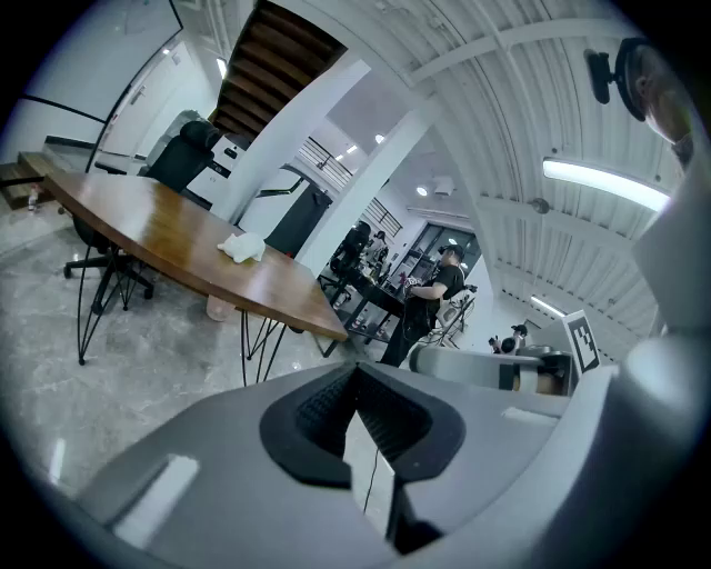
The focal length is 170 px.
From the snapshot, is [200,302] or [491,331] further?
[491,331]

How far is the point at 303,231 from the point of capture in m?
1.65

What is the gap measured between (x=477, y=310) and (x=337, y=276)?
4670mm

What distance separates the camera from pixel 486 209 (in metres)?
2.06

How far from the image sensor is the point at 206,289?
0.942 ft

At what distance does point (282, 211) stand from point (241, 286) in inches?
54.68

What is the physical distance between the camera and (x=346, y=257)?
2326mm

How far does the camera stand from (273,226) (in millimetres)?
1496

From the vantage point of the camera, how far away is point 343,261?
2.33 meters

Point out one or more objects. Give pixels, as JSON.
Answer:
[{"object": "table", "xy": [154, 221]}]

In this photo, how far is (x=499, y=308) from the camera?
13.471 feet

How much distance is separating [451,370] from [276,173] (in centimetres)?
191.3

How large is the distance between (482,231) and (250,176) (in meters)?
3.40

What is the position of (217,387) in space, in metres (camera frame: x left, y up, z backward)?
(0.729, -0.555, -0.649)

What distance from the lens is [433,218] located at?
7.09m

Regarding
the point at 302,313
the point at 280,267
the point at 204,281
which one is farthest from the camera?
the point at 280,267

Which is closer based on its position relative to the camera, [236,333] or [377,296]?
[236,333]

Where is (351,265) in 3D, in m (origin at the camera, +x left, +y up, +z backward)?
(0.050, 0.247, -2.338)
